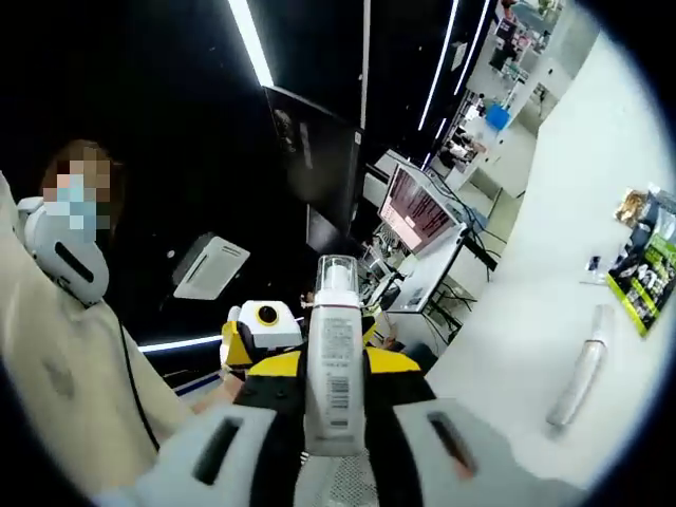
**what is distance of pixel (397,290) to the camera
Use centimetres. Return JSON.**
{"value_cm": 72.9}

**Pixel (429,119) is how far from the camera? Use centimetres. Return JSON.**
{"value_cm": 454.4}

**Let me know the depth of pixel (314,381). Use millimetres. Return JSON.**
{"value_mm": 89}

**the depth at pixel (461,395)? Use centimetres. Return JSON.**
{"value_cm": 25.4}

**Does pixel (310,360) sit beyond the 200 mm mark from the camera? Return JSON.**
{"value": false}

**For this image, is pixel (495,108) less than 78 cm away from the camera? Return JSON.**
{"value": false}

